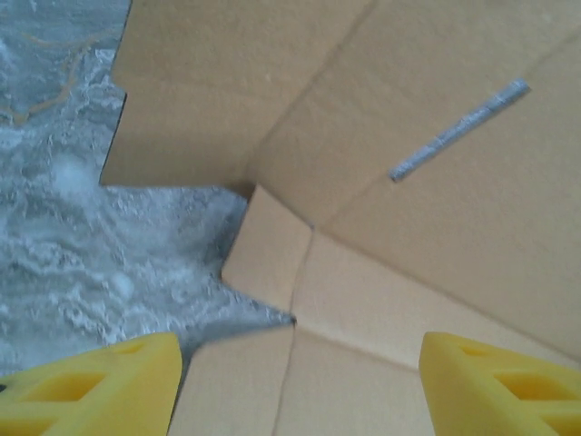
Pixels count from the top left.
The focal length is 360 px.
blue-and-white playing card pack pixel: blue-and-white playing card pack not visible
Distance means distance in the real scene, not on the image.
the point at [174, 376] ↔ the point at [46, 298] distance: 7.1 centimeters
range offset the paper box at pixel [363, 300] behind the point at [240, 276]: 3.5 centimeters
